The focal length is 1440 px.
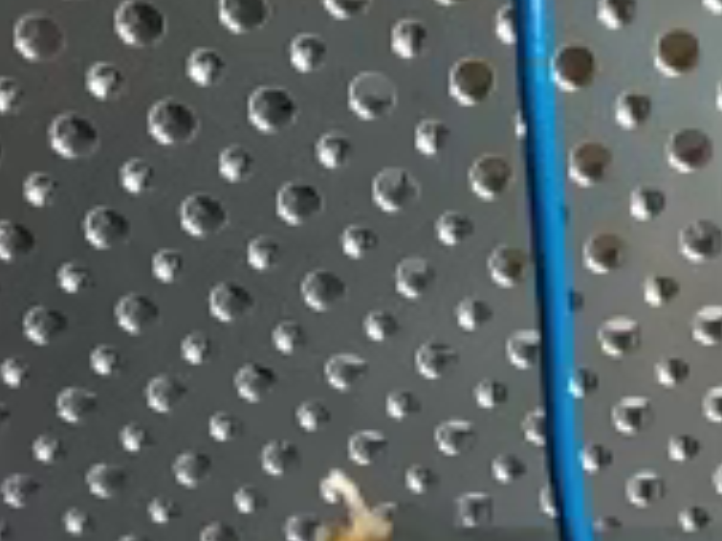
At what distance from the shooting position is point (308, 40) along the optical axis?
0.288 m

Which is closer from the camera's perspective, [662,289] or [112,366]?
[662,289]

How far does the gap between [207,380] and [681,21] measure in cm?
12.9

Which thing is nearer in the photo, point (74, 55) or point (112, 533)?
point (74, 55)

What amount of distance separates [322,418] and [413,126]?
0.074 metres

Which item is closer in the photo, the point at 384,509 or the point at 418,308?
the point at 418,308

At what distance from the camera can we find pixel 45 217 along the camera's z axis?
0.311 metres

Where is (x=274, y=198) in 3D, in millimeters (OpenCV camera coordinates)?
(-17, -14, 301)

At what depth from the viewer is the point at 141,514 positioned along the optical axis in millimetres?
342

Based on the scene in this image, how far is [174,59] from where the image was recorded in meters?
0.291

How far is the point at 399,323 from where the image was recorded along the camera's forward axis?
0.309 metres

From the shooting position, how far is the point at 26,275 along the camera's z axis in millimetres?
318

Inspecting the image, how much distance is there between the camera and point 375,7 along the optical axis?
0.280m

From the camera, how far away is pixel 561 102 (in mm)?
282

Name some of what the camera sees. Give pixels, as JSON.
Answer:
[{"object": "blue cable", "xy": [542, 203]}]

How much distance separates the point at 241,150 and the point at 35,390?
7.6 cm

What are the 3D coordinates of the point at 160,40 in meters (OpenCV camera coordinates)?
(-0.037, -0.044, 0.290)
